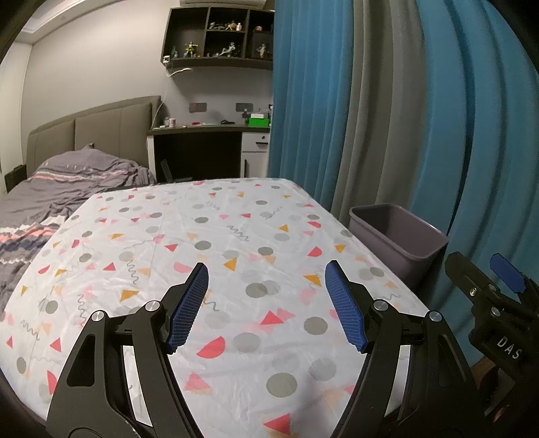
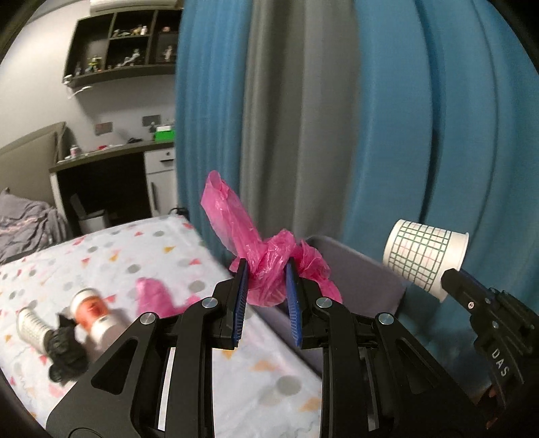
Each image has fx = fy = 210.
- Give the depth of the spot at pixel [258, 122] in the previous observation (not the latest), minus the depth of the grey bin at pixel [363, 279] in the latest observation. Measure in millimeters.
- 1322 millimetres.
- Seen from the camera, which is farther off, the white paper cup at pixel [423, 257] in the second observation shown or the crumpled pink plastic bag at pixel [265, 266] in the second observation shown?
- The white paper cup.
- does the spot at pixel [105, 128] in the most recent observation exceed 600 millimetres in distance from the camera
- Yes.
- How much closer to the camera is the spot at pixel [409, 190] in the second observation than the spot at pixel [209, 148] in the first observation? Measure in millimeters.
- 1296 millimetres.
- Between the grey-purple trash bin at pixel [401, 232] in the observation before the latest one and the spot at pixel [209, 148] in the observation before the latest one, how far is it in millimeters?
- About 1487 millimetres.
